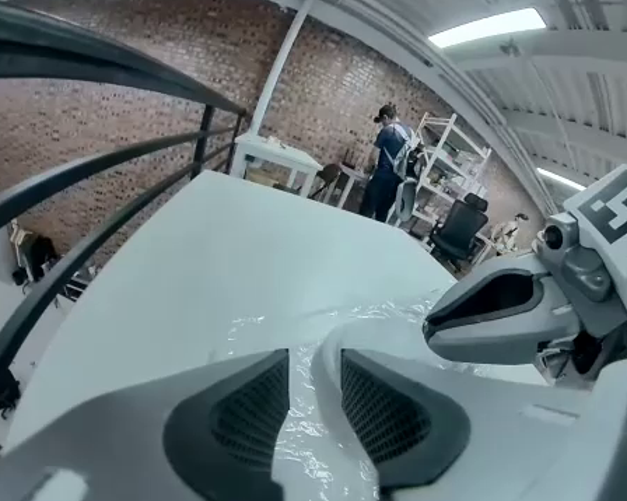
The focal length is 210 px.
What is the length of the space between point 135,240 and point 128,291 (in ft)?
0.251

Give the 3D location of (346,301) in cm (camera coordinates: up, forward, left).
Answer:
(-6.1, 24.7, -3.9)

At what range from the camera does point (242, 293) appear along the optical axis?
0.198 metres

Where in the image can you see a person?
(391,161)

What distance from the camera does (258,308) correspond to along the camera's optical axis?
0.189m

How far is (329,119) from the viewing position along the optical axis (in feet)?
7.889

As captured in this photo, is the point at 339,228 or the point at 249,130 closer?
the point at 339,228

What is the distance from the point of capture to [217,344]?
0.143m

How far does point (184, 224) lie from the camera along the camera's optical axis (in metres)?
0.249

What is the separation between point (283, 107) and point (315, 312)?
2.722 metres

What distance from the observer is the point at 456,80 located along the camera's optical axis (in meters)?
1.978

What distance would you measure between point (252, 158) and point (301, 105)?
1477 mm

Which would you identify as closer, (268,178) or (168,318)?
(168,318)

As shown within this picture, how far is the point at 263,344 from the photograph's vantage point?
0.521 ft

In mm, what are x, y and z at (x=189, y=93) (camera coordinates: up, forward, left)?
(533, 559, 422)

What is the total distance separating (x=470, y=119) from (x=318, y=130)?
2.521m

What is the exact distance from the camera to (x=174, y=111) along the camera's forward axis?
198.0 centimetres

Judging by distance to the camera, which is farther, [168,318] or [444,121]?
[444,121]
